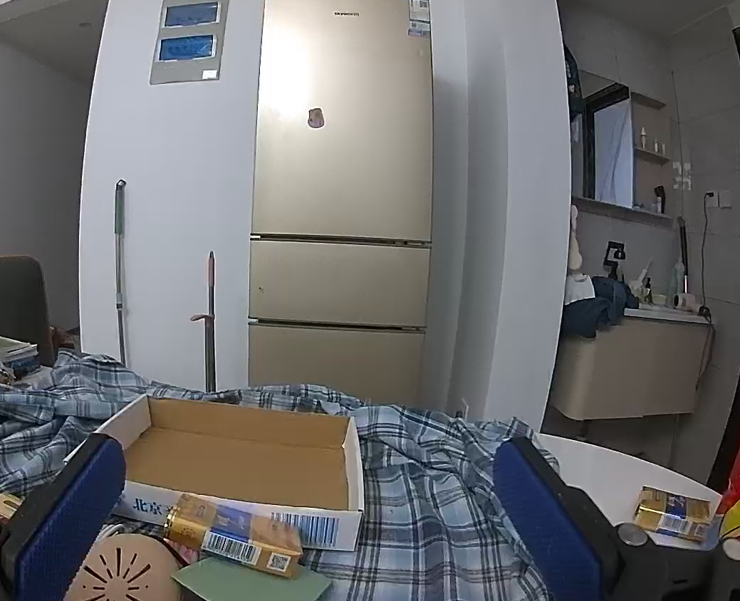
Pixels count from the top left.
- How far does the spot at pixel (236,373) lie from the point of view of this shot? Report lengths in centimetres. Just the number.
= 177.8
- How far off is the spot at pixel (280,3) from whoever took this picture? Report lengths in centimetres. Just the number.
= 112.5
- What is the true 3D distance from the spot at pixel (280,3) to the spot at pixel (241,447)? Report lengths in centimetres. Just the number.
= 129.6
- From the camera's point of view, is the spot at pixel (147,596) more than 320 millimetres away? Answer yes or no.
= no
